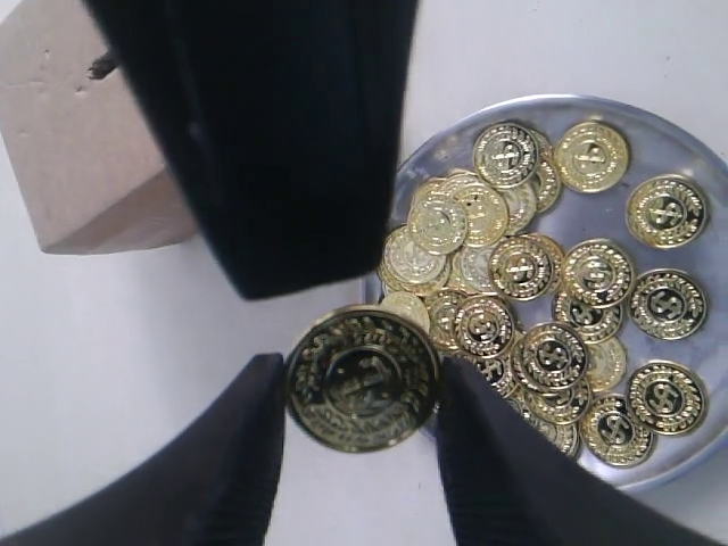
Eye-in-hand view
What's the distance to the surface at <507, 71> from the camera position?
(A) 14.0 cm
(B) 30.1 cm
(B)
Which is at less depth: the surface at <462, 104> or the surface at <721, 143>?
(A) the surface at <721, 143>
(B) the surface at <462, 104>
(A)
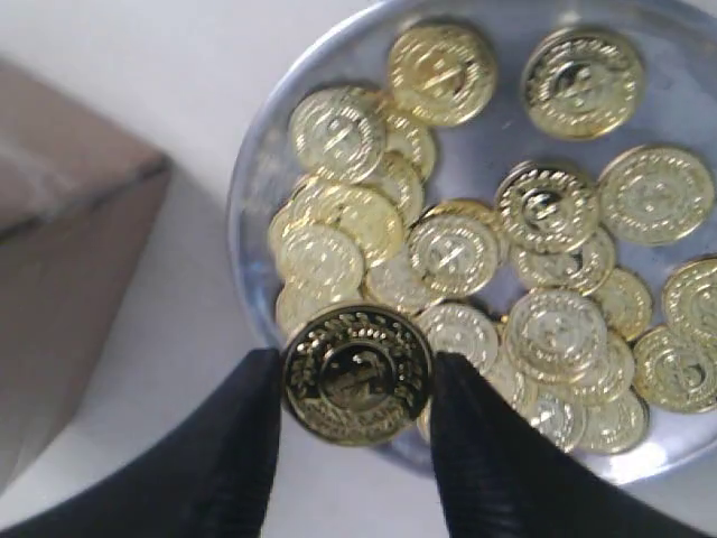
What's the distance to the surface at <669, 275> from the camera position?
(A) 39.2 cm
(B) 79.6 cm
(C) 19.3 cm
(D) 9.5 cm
(C)
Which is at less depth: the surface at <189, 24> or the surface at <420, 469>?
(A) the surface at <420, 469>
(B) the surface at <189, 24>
(B)
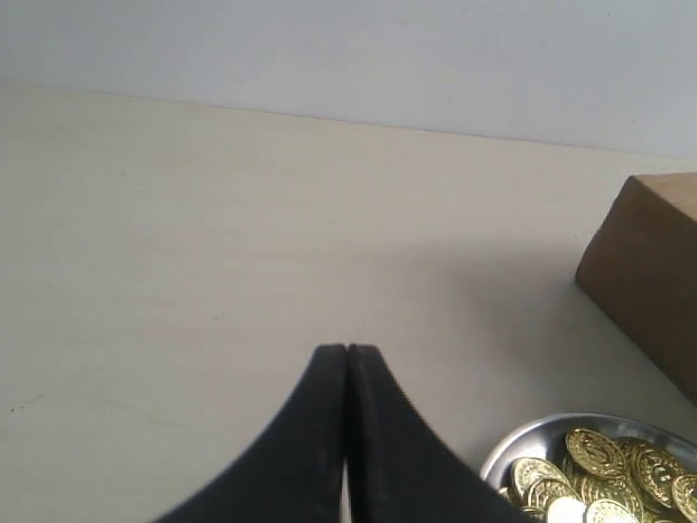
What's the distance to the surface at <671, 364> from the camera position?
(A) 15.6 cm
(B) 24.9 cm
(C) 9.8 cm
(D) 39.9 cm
(D)
